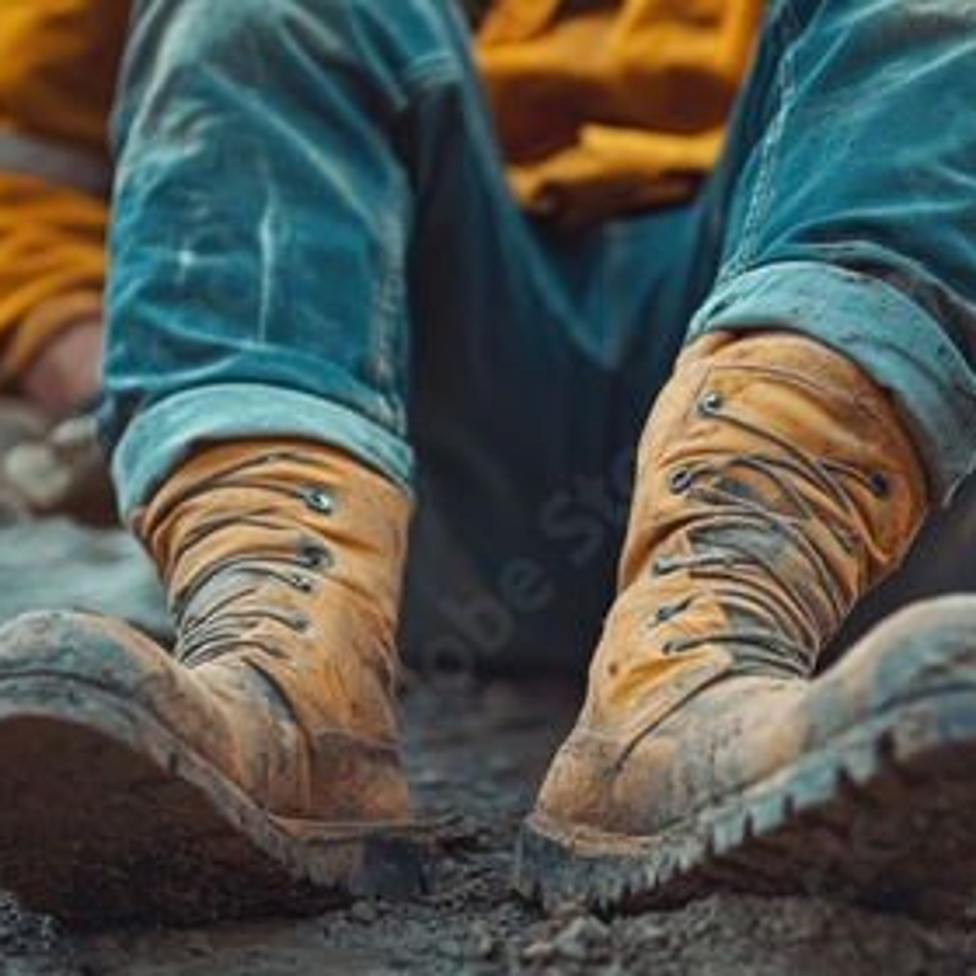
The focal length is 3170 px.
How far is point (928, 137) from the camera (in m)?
1.550
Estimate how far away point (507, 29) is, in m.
2.074
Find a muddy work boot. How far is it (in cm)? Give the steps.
Location: (747, 653)
Edges: (740, 339), (838, 897)
Size in pixels = sqrt((838 - 740)^2 + (897 - 339)^2) = 567 px
True size: about 25.5 cm
Depth = focal length * true size / size in pixels = 3170 * 25.5 / 567 = 142.6 cm
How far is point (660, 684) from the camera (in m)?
1.460
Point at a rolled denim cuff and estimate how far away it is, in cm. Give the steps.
Location: (242, 423)
Edges: (116, 444), (399, 437)
Size in pixels = sqrt((399 - 116)^2 + (444 - 437)^2) = 283 px
True size: about 14.4 cm
Depth = focal length * true size / size in pixels = 3170 * 14.4 / 283 = 161.3 cm
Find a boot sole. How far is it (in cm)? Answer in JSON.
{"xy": [852, 813], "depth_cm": 130.6}
